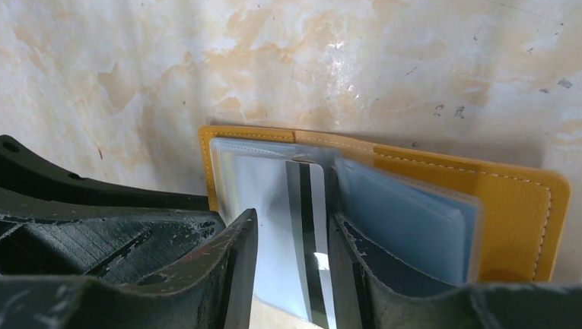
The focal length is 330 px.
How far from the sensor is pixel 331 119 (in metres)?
0.138

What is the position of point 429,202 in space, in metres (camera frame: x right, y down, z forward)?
(0.045, 0.012, 0.106)

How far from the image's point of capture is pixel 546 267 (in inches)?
3.98

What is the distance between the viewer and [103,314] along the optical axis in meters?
0.036

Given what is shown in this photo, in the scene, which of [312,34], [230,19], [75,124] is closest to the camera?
[312,34]

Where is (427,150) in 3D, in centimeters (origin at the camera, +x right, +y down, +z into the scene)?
(5.0, -0.5, 11.9)

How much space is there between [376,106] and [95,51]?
0.652ft

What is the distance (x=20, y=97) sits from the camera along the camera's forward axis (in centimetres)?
32.5

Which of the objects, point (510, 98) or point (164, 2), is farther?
point (164, 2)

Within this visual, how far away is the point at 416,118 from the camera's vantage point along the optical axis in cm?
11.8

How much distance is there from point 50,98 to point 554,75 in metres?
0.344

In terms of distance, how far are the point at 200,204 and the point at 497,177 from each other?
14.8cm

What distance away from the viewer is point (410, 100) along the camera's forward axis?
117mm

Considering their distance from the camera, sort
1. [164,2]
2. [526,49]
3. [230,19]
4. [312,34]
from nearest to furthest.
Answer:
[526,49]
[312,34]
[230,19]
[164,2]

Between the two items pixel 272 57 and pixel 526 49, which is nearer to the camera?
pixel 526 49

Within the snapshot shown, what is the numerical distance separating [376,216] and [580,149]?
0.213 feet

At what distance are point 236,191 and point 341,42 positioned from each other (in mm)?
86

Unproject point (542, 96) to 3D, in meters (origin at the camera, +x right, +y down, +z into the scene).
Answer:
(0.075, -0.020, 0.095)

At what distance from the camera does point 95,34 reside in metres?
0.218

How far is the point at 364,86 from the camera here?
0.412 feet

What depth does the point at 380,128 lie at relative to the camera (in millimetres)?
127

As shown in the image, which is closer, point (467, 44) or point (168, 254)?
point (467, 44)

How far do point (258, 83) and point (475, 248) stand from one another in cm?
11.2
